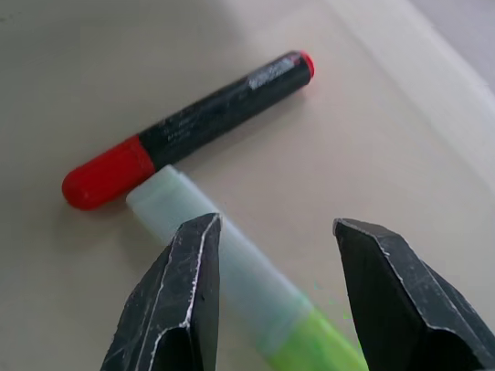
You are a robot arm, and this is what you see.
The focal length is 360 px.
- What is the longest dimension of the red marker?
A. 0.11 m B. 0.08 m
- A
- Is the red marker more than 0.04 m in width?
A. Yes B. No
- B
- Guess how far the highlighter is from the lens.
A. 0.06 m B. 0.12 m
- B
